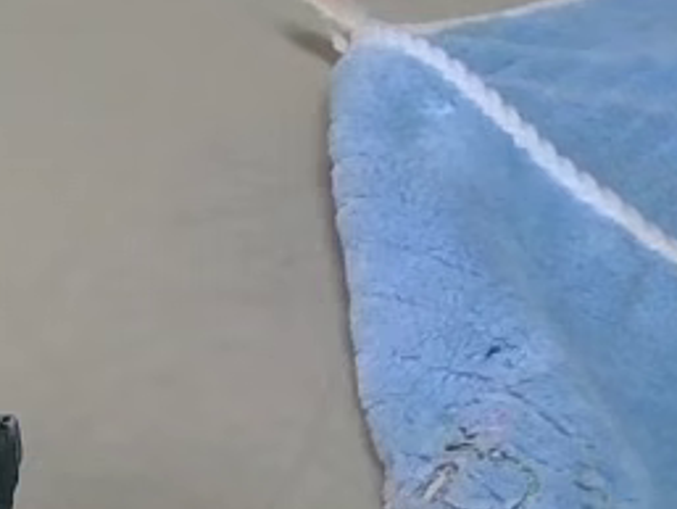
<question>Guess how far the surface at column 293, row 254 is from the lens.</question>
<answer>about 26.1 centimetres</answer>
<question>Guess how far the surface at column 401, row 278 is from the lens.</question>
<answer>about 23.6 centimetres</answer>
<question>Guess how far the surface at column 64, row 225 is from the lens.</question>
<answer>about 25.7 centimetres</answer>
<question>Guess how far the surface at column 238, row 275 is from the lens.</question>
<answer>about 25.2 centimetres</answer>
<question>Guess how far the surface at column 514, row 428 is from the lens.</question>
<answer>about 20.4 centimetres</answer>
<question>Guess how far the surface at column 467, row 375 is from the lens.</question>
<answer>about 21.3 centimetres</answer>
